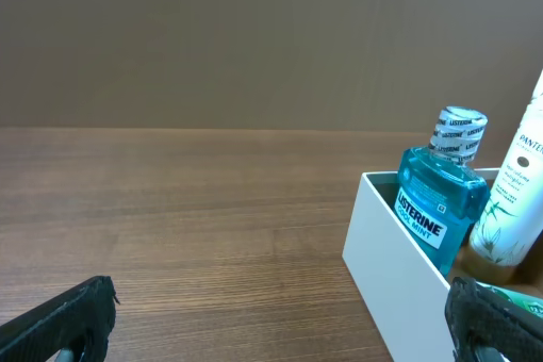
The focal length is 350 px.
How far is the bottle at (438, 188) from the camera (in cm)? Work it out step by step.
True size ≈ 6.4 cm
Edge pixels: (400, 184), (488, 195)
Size in pixels = √((488 - 400)² + (195 - 184)²) = 89 px
Distance from the camera = focal length × true size / size in pixels = 350 × 6.4 / 89 = 25.2 cm
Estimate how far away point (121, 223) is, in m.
0.374
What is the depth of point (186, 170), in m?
0.481
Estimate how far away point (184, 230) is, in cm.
37.4
